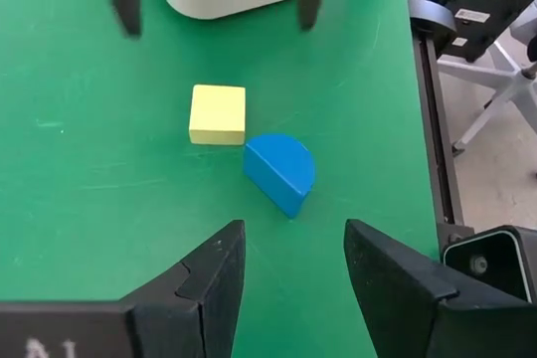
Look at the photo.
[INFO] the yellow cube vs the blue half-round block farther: yellow cube
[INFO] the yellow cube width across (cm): 3.0
